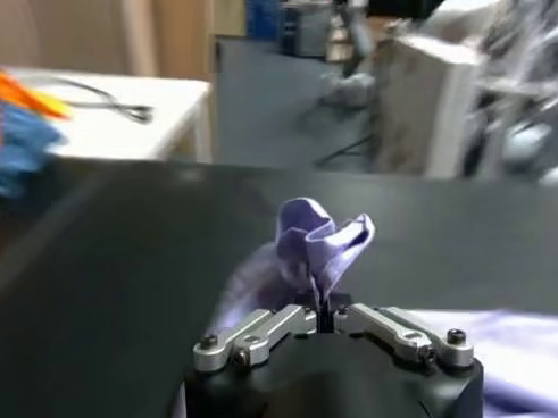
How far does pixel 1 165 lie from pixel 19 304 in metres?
0.25

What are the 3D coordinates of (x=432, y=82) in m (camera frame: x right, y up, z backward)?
(0.551, 0.454, -1.297)

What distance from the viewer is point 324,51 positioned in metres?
5.86

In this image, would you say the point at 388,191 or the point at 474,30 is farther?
the point at 474,30

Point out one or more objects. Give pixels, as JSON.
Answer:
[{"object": "shirt", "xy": [317, 245]}]

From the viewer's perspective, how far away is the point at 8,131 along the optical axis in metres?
0.55

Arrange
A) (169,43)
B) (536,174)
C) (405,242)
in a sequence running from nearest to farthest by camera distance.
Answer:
(405,242)
(169,43)
(536,174)

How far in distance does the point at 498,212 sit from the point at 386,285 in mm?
258

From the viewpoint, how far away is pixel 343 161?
8.450ft

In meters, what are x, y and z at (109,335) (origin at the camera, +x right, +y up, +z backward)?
(-0.147, -0.110, -0.335)

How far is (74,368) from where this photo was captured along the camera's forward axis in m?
0.31

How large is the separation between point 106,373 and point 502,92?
1415mm

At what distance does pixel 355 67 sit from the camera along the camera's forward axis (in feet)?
12.03

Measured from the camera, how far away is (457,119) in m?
1.24

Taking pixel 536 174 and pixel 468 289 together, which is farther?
pixel 536 174

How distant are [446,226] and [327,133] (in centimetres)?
268.5

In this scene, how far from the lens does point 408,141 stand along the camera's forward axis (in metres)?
1.56

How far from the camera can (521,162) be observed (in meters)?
2.66
